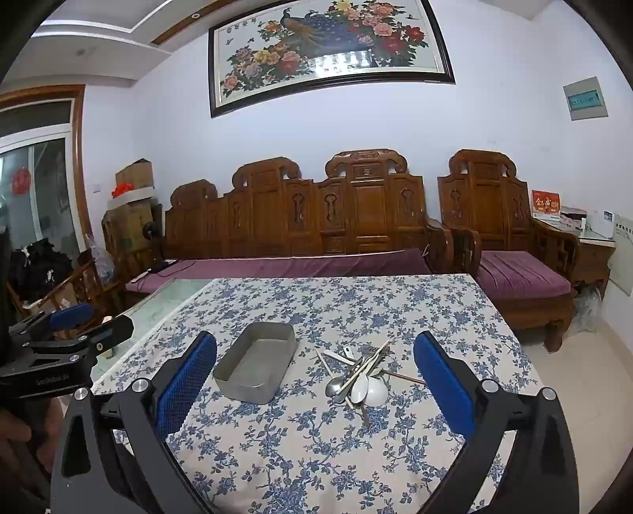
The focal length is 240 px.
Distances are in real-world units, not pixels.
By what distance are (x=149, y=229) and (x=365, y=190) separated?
5.560ft

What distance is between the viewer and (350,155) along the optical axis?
4.701ft

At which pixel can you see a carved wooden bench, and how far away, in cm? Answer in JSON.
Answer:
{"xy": [308, 220], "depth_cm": 157.7}

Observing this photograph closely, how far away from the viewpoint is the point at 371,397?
0.386m

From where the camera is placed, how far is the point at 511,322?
80.9 cm

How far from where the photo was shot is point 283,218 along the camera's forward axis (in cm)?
162.0

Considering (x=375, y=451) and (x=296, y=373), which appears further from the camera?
(x=296, y=373)

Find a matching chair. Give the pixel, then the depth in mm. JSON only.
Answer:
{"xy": [511, 236], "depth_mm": 1205}

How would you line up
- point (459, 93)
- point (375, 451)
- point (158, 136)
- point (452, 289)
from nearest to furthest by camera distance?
point (375, 451)
point (452, 289)
point (459, 93)
point (158, 136)

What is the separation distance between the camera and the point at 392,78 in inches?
46.50

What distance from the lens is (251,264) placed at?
5.049ft

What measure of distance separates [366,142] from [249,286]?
1152 mm

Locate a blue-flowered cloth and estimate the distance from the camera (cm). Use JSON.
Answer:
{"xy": [300, 454], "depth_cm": 29.6}

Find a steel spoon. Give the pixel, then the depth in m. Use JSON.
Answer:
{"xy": [335, 387], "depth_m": 0.422}

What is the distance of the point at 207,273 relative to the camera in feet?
4.876

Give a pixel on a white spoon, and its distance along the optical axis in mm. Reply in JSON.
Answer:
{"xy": [360, 389], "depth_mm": 387}

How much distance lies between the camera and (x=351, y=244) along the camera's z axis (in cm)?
151.6

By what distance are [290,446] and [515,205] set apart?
1756 millimetres

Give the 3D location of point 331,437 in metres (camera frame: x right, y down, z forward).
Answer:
(0.026, 0.275, 0.323)

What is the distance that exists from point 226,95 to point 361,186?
50.78 inches

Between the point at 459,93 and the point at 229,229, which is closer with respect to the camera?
the point at 459,93

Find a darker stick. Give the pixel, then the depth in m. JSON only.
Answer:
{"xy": [404, 377], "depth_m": 0.421}

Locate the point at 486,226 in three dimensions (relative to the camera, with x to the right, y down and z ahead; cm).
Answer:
(109.4, -26.0, 126.9)
